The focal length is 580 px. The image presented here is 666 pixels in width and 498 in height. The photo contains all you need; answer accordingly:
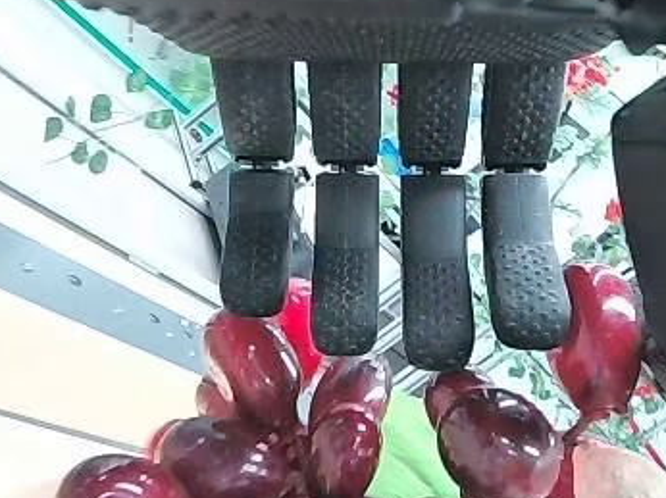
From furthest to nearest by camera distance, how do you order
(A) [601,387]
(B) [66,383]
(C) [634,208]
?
(B) [66,383]
(A) [601,387]
(C) [634,208]

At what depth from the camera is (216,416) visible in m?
0.10

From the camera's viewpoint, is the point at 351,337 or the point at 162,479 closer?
the point at 162,479

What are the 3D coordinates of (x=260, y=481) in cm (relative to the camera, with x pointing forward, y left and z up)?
(9.1, 1.1, -3.5)

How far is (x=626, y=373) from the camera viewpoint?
0.10 metres

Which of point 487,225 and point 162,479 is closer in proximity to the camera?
point 162,479

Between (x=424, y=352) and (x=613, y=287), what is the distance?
3.7 centimetres

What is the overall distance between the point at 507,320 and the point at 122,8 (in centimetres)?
7.9

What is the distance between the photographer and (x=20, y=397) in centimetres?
32.4

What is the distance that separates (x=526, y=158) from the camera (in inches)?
4.73

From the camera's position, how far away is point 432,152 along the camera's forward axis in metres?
0.12

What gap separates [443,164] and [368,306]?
36mm

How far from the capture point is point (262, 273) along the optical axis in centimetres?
12.2

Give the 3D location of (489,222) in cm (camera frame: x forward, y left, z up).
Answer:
(11.8, -3.3, 0.6)

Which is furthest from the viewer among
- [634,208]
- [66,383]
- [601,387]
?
[66,383]

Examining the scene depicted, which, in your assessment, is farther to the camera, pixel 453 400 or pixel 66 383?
pixel 66 383

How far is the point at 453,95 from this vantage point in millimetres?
114

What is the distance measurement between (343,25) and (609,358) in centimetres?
7.0

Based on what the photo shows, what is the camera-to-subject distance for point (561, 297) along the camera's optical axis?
0.10 meters

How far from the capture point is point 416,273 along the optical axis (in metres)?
0.12

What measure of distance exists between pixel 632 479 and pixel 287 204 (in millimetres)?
85

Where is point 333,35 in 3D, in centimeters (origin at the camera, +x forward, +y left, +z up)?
(7.9, 0.0, 2.9)

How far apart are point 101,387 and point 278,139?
10.62 inches
